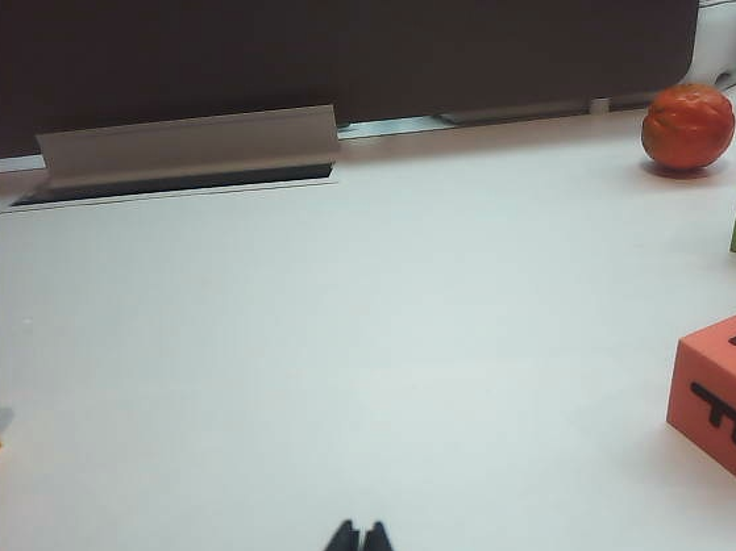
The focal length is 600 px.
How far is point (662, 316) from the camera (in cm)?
37.4
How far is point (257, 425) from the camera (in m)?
0.330
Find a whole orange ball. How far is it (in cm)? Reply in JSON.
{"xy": [689, 124], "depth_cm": 51.6}
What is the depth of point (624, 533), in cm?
25.0
